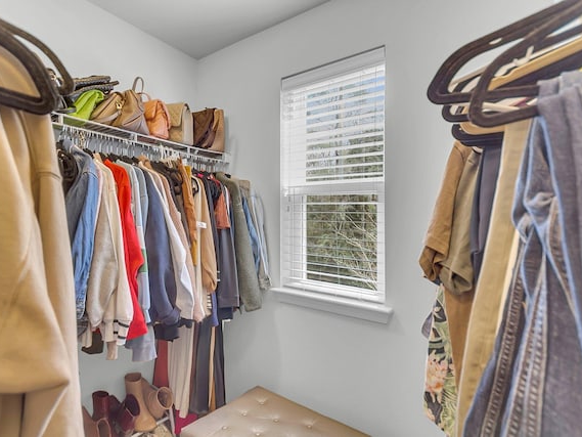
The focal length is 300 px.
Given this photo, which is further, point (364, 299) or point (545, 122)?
point (364, 299)

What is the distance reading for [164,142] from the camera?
5.82 ft

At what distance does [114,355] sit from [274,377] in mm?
1011

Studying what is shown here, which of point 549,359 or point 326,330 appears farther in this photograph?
point 326,330

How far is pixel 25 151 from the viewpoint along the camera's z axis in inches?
18.1

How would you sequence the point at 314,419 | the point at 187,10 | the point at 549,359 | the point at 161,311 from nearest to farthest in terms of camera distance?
the point at 549,359 < the point at 161,311 < the point at 314,419 < the point at 187,10

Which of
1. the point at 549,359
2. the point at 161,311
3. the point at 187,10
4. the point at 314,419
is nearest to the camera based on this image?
the point at 549,359

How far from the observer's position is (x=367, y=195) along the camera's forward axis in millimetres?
1605

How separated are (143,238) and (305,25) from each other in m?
1.50

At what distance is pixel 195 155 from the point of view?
6.36 ft

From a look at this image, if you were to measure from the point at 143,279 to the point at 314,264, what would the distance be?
95cm

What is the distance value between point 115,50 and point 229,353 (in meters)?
2.09

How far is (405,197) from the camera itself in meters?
1.44

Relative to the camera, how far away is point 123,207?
1.23 m

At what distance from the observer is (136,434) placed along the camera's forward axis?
1584 millimetres

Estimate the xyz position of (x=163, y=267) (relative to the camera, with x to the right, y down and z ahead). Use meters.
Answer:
(-0.55, 0.21, 1.27)

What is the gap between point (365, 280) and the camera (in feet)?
5.20

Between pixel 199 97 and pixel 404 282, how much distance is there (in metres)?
1.95

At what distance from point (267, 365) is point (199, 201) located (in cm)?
110

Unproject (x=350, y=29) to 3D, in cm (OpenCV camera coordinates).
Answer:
(31, -100, 159)

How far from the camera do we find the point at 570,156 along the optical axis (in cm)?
34

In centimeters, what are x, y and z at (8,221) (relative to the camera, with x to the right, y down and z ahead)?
(-40, 0, 41)

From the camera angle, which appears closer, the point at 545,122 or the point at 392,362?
the point at 545,122
